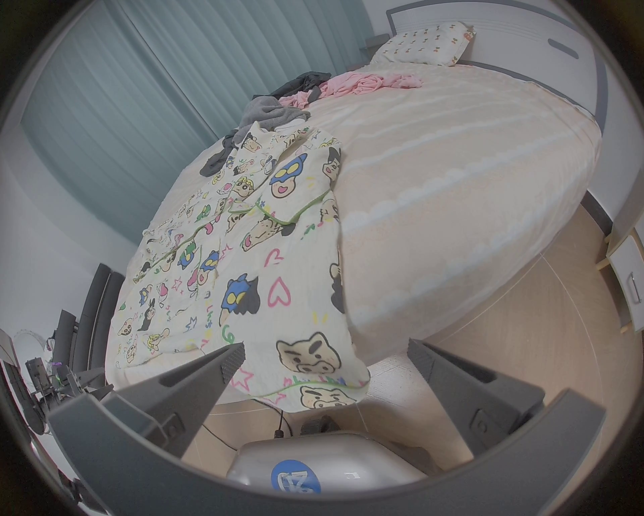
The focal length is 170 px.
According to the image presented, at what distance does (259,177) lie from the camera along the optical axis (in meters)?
0.275

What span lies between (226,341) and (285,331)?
5.9 centimetres

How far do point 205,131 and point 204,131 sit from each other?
0.054 ft

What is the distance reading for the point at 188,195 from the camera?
1.584ft

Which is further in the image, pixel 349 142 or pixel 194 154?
pixel 194 154

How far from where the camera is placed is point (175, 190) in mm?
680

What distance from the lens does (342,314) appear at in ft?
0.402

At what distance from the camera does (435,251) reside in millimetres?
126

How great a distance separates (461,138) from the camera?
0.160m

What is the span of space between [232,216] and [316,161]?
0.138 m

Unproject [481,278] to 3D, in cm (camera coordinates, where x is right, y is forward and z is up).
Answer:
(15.7, 13.4, -2.1)

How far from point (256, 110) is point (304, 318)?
560 mm

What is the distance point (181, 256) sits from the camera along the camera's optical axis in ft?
0.795

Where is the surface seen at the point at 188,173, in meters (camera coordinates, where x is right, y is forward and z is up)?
(-0.749, 0.764, 0.473)

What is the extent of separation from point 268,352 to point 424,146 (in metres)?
0.274

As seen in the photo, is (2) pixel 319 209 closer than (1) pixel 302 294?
No

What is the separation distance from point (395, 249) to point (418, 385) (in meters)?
0.469

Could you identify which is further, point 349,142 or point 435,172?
point 349,142

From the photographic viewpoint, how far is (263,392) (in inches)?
4.92

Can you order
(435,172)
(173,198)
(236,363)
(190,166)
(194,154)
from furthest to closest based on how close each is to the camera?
(194,154) > (190,166) > (173,198) > (435,172) > (236,363)

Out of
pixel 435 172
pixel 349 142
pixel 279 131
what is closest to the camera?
pixel 435 172

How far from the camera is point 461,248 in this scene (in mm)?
123

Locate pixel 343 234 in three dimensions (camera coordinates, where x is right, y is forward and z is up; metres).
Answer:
(0.019, 0.148, 0.020)
